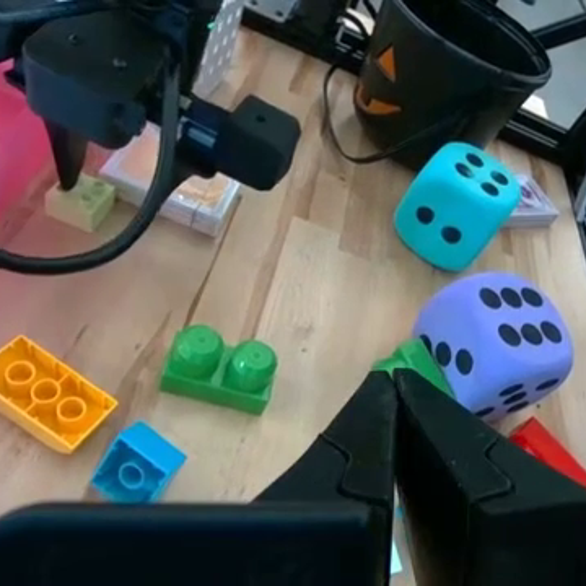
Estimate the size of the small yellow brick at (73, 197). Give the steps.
Physical span ≈ 3.8 cm
Edges: (52, 188), (107, 211)
Span in the image = √((107 − 52)² + (211 − 188)²) = 60 px
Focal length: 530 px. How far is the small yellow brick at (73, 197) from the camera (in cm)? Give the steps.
Depth = focal length × physical span ÷ span in the image = 530 × 3.8 ÷ 60 = 33.6 cm
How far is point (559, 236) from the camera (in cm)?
58.2
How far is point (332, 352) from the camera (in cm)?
37.2
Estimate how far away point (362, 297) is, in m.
0.415
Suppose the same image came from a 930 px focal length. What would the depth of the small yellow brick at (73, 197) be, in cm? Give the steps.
Depth = focal length × physical span ÷ span in the image = 930 × 3.8 ÷ 60 = 58.9 cm
